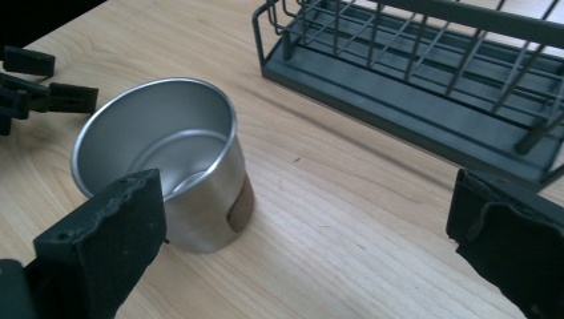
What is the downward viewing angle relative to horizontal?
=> 55°
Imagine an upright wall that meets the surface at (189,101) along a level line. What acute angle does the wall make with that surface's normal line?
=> 84°
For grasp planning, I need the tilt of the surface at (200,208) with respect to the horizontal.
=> 84°
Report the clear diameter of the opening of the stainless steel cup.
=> 76 millimetres
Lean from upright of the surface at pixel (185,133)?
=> 9°
